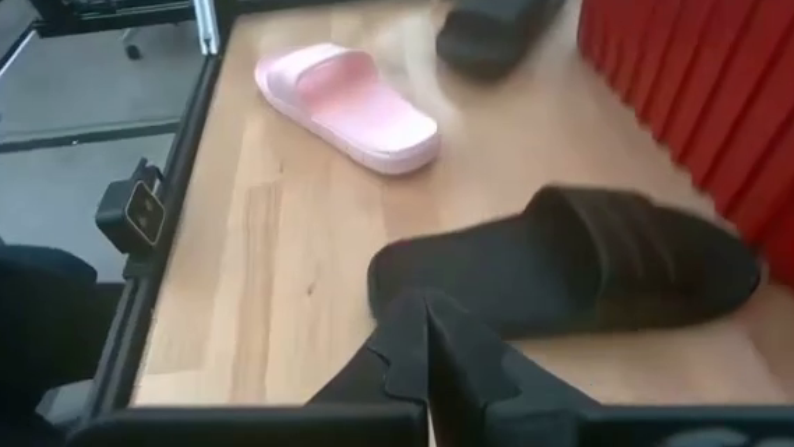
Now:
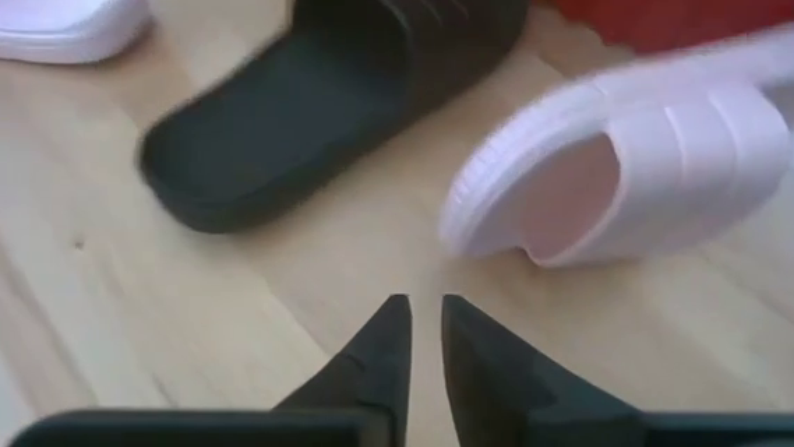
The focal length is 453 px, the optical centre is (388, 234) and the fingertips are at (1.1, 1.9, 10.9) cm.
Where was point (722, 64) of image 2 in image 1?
out of view
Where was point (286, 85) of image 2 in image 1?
[495, 258]
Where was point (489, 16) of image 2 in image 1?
[701, 281]
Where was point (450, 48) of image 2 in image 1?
[642, 294]
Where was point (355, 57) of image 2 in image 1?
[557, 261]
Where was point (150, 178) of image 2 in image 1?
[371, 278]
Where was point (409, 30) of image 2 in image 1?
[606, 270]
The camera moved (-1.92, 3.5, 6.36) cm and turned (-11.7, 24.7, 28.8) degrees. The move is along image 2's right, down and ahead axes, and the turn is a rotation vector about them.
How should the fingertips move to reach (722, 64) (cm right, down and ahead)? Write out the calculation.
Match in image 1: out of view, so can't triangulate
Depth by eye ≈ 17.8 cm
Right of the camera ≈ 13.3 cm
Down from the camera ≈ -6.7 cm
From the fingertips = (right, down, depth) − fingertips = (13.3, -6.7, 17.8) − (1.1, 1.9, 10.9) = (12.2, -8.6, 6.9) cm
Would the fingertips close on that exact spot? no
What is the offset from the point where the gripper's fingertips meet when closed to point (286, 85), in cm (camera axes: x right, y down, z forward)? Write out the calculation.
Match in image 1: (495, 258)
Lens distortion: small
With the camera's turn undone = (495, 258) rotated by (11.7, -24.7, -28.8) degrees = (279, 162)
Disparity in y = 162 − 85 = 77 px
Pixels from centre = 162 − 234 = -72 px
Depth = (focal length × move down − pixels from centre × move ahead) / disparity = (453 × 3.5 − (-72) × 6.36) / 77 = (1585.5 − (-457.92)) / 77 = 2043.42 / 77 = 26.5 cm
Right of the camera = (x − centre x) × depth / focal length = (286 − 388) × 26.5 / 453 = -6.0 cm
Down from the camera = (y − centre y) × depth / focal length = (85 − 234) × 26.5 / 453 = -8.7 cm
From the fingertips = (right, down, depth) − fingertips = (-6.0, -8.7, 26.5) − (1.1, 1.9, 10.9) = (-7.1, -10.6, 15.6) cm
Would the fingertips close on that exact spot? no
